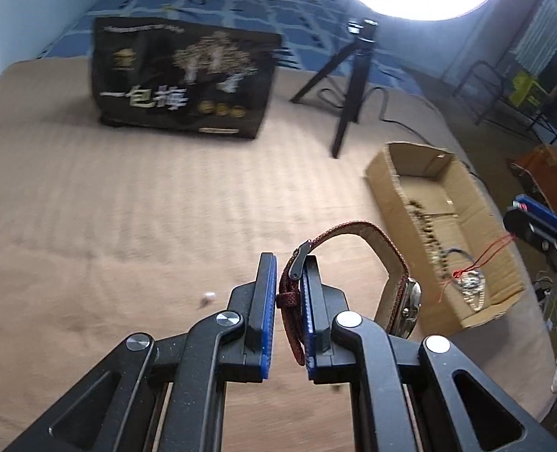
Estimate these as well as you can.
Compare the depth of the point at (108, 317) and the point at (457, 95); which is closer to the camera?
Of the two, the point at (108, 317) and the point at (457, 95), the one nearest the camera is the point at (108, 317).
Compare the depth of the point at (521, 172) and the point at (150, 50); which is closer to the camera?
Of the two, the point at (521, 172) and the point at (150, 50), the one nearest the camera is the point at (150, 50).
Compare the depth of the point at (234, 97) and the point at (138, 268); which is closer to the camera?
Of the two, the point at (234, 97) and the point at (138, 268), the one nearest the camera is the point at (138, 268).
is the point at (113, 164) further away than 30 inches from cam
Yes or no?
No.
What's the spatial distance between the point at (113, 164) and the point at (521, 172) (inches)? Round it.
The real-world distance between the point at (113, 164) and the point at (521, 172) is approximately 76 inches.
